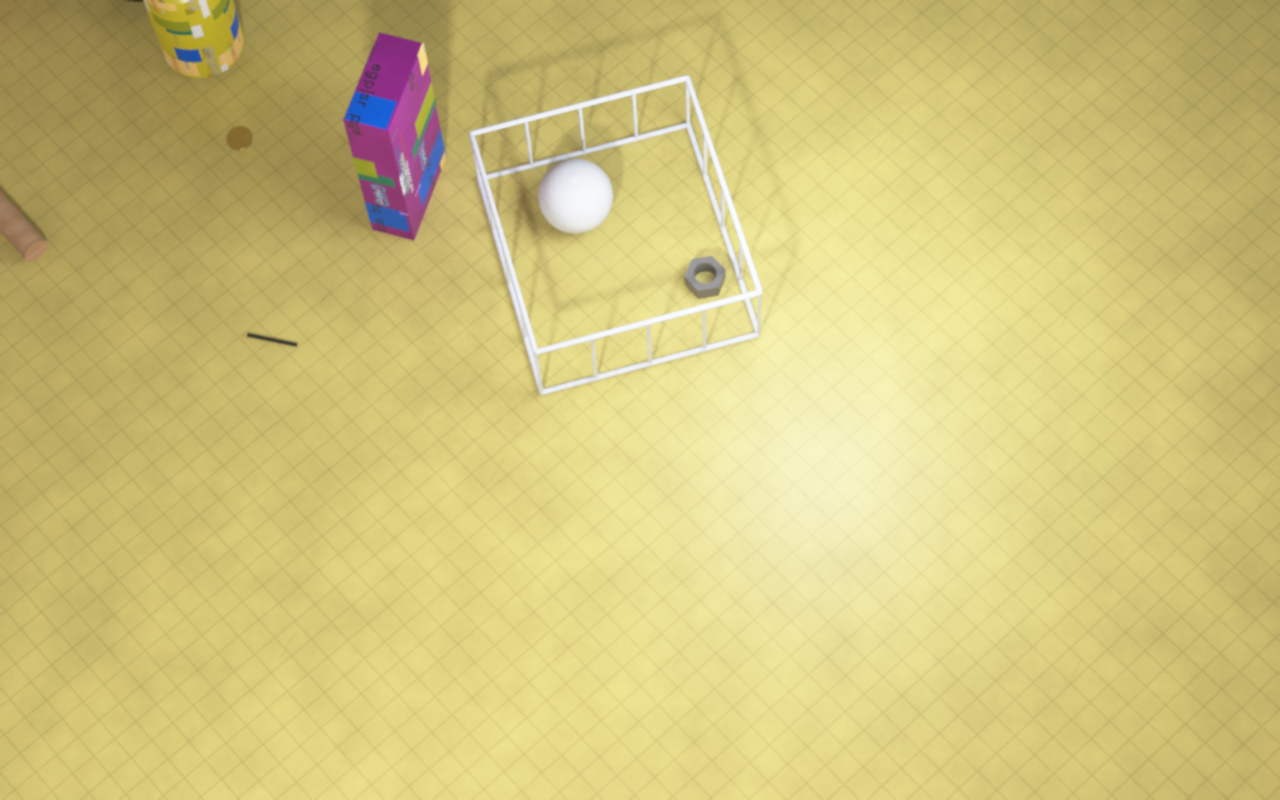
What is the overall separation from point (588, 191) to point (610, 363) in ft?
0.500

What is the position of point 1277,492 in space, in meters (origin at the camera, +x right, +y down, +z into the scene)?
(0.543, 0.079, 2.179)

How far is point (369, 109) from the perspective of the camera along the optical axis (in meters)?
2.134

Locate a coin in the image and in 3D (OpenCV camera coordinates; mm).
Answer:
[239,138], at (-368, -240, 2350)

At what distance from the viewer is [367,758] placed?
6.909 ft

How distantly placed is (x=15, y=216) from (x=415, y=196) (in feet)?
1.195

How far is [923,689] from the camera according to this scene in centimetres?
211.6

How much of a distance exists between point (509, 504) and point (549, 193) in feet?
0.919

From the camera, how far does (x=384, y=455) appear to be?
2218mm

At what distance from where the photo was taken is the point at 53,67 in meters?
2.390

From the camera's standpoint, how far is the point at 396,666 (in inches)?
84.17

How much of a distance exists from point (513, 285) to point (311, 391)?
210 mm

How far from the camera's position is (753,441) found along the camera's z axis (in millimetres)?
2213

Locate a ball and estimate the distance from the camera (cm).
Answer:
(575, 196), 224.6 cm

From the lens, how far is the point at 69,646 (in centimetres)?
215.4

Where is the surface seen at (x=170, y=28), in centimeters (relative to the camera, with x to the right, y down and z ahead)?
(-42.2, -33.4, 230.0)

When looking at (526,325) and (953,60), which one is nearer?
(526,325)

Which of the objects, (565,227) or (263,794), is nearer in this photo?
(263,794)
